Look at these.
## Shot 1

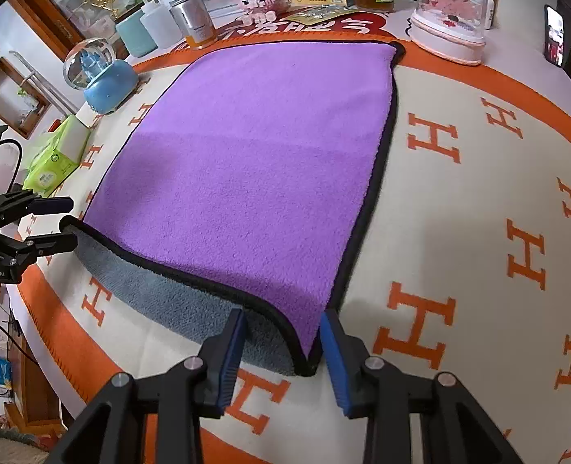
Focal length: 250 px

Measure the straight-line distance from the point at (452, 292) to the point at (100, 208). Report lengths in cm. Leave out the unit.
33.3
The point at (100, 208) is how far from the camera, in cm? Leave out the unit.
22.3
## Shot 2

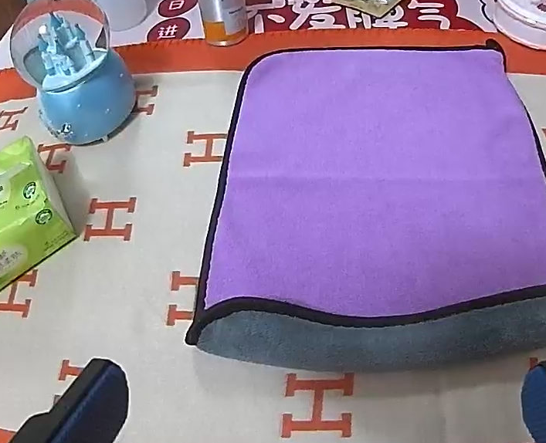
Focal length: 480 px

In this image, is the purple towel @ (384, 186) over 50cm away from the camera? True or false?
false
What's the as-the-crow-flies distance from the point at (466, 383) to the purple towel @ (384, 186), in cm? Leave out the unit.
17.3
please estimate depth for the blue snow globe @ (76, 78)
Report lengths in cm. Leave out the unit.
40.1
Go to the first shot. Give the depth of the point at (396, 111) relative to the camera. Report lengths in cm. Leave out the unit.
18.5
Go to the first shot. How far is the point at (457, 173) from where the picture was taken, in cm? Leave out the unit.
15.4
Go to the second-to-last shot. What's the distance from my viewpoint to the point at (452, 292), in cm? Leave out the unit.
12.8
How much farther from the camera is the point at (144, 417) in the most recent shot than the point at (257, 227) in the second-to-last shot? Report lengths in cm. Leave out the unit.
13.5
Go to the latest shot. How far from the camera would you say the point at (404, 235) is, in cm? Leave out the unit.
35.8
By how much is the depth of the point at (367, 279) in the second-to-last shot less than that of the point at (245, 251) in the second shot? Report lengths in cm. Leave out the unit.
22.0
